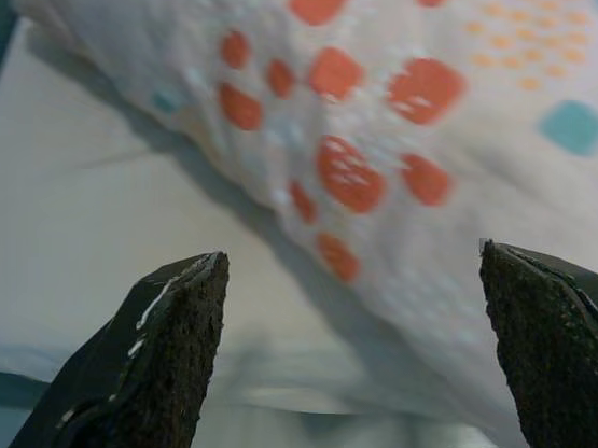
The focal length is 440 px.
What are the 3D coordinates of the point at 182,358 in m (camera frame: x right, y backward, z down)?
(-0.021, -0.080, 0.025)

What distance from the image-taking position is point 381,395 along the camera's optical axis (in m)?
0.373

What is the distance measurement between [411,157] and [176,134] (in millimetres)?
291

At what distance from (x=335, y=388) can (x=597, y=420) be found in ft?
1.083

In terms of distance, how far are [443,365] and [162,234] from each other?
10.52 inches

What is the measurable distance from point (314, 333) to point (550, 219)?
20.2 centimetres

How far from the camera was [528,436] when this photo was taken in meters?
0.083

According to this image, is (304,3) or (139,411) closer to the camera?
(139,411)

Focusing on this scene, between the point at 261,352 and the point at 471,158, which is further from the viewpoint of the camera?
the point at 261,352

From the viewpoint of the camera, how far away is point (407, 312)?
0.749 ft

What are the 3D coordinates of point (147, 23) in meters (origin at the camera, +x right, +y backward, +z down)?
(-0.104, -0.303, -0.138)

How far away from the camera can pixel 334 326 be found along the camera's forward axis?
33.5 centimetres

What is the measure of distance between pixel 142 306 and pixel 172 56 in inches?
10.42

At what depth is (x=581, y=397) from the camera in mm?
67

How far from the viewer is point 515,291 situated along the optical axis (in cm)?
9.1

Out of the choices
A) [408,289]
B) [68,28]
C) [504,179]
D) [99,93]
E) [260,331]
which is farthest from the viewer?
[99,93]

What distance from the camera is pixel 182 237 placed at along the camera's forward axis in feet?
1.273

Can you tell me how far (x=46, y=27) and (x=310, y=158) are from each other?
1.127 ft

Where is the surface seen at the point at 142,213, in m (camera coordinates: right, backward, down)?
(-0.143, -0.406, -0.009)

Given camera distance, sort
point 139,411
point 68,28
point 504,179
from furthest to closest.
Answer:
point 68,28 → point 504,179 → point 139,411

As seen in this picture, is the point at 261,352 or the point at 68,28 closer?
the point at 261,352

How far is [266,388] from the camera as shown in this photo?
0.391 m

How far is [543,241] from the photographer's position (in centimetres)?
18.3
